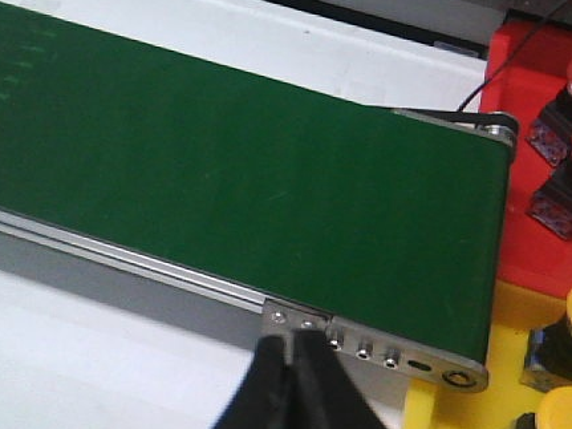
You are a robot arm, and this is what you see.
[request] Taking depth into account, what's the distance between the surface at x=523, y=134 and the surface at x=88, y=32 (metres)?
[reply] About 0.327 metres.
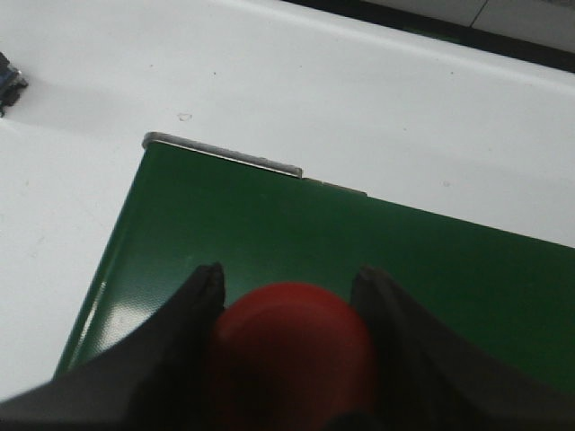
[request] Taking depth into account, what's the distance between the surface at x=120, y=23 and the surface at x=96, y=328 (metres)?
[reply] About 0.230 metres.
